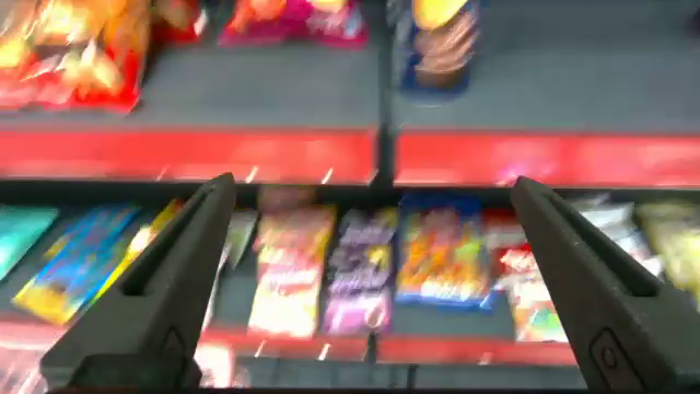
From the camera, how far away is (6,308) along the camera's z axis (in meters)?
0.62

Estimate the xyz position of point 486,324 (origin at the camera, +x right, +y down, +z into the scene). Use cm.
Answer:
(21.8, 19.5, 58.3)

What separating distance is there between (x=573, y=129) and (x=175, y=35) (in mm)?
422

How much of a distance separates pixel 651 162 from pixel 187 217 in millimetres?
318

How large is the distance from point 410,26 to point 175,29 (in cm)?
29.0

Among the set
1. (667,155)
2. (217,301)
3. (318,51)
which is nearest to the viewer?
(667,155)

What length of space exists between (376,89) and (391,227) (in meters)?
0.41

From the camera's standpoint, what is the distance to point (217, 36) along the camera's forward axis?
0.41 meters

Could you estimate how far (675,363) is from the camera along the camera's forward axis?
0.06m

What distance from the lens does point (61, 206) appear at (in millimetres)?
761

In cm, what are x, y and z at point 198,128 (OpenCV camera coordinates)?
(-12.3, -6.1, 28.0)

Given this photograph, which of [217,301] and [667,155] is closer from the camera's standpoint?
[667,155]

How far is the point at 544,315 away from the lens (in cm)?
57.8

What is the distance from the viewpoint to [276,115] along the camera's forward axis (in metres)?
0.29

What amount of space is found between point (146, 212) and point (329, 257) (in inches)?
15.86

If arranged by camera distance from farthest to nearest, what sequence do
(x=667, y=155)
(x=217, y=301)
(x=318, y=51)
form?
(x=217, y=301) > (x=318, y=51) > (x=667, y=155)

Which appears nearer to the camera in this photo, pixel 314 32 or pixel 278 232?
pixel 314 32

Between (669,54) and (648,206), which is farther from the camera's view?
(648,206)

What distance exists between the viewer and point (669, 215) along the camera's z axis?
723 mm

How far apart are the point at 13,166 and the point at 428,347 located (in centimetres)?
56.3

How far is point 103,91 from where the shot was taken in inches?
11.82

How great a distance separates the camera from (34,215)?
736mm

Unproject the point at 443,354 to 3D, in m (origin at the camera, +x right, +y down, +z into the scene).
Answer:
(0.148, 0.242, 0.580)
